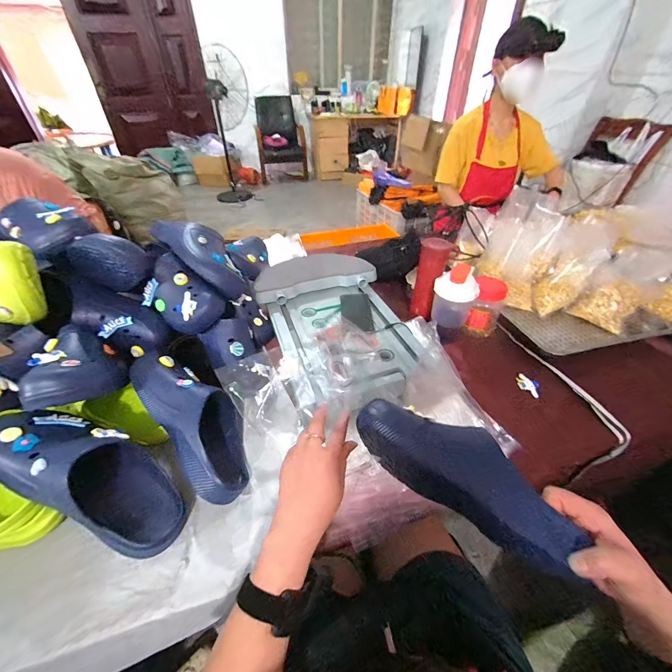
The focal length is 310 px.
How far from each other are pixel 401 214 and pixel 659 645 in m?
2.81

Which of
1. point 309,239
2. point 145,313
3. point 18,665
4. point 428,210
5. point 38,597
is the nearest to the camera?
point 18,665

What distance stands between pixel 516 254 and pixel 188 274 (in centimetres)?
89.7

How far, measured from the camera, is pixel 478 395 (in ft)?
2.39

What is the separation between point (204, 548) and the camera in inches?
18.35

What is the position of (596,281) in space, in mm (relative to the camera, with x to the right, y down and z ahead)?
(818, -171, 976)

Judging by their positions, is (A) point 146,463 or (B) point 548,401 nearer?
(A) point 146,463

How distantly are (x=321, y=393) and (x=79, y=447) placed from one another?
1.225 feet

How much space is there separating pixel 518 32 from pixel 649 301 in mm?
1073

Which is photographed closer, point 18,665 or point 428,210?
point 18,665

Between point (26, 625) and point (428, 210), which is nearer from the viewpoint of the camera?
point (26, 625)

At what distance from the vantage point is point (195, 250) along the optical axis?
2.159ft

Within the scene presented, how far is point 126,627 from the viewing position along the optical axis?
0.38m

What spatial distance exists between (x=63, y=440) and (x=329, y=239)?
1832 millimetres

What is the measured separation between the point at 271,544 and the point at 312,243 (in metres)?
1.91

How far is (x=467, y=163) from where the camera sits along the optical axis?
4.630 ft

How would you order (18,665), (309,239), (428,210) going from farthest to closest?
(428,210) → (309,239) → (18,665)

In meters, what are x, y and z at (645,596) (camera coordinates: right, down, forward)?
(0.277, 0.233, 0.278)

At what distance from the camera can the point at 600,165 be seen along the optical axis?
2.10m

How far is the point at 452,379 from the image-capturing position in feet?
2.14

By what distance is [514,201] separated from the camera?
3.486 feet

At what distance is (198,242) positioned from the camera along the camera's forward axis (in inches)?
26.45

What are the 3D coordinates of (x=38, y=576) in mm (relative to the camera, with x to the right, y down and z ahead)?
(-425, 344, 444)
